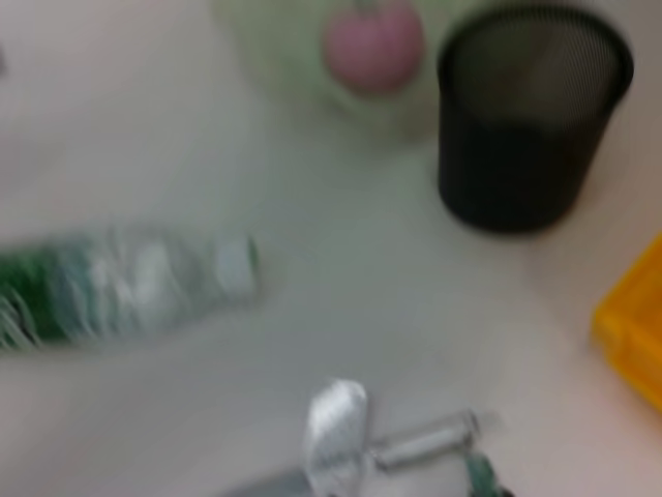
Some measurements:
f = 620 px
### Give me the range from the camera to the bottle at x=114, y=289. In cm, please. Return JSON.
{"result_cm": 33.3}

### Give me the range from the camera to pixel x=228, y=441. In cm, please. Return JSON.
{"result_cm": 31.9}

### Give me the range from the camera to pixel x=434, y=144. In cm, please. Return JSON.
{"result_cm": 38.6}

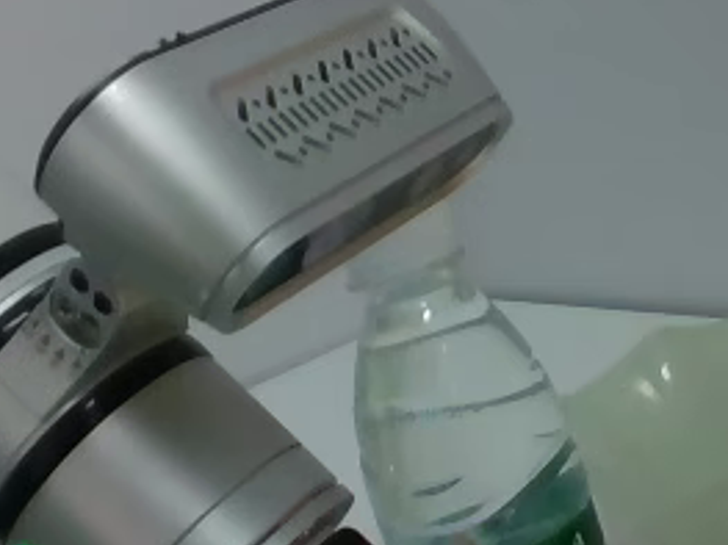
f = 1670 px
### Give me the range from the camera to pixel x=657, y=496. In cm, please. Return JSON.
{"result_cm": 61.9}

### Give me the range from the camera to pixel x=519, y=167. In cm, please. Return JSON.
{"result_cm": 99.1}

### Give me the range from the camera to pixel x=109, y=148. In cm, please. Return JSON.
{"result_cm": 28.5}

